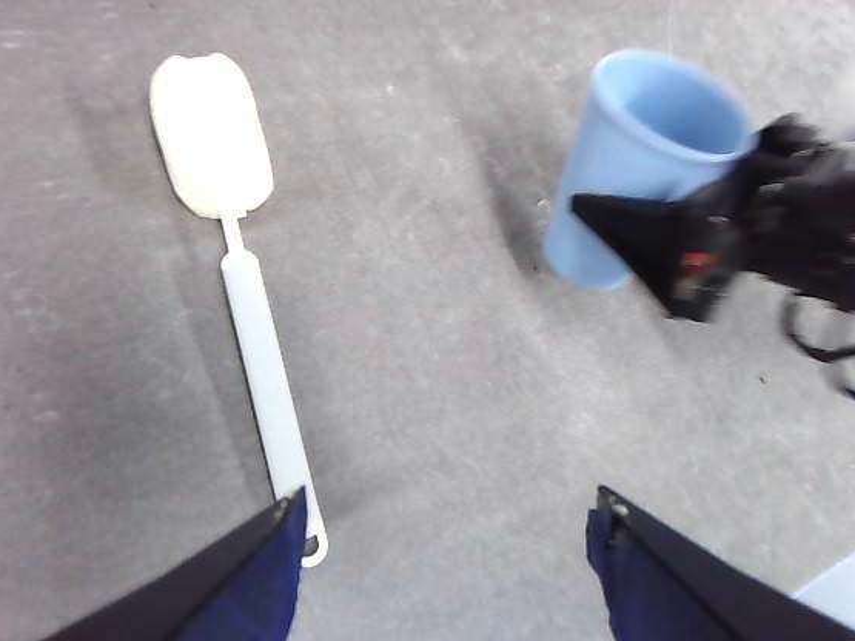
Input: how far should the hand go to the side and up or down to be in front of the cup @ (x=626, y=147)
Report lengths in centimetres. Round it.
Output: right 9 centimeters, up 5 centimeters
Input: If the gripper were to line up with the handle @ (x=290, y=473), would it shift left or right?
Output: left
Input: How far does the arm still need to advance before the fingertips are even with the handle @ (x=290, y=473), in centimetres? Round it.
Output: 19 centimeters
Input: how far forward along the approach axis is the cup @ (x=626, y=147) relative to the finger tips
Report lengths in centimetres. Round it.
Output: 24 centimeters
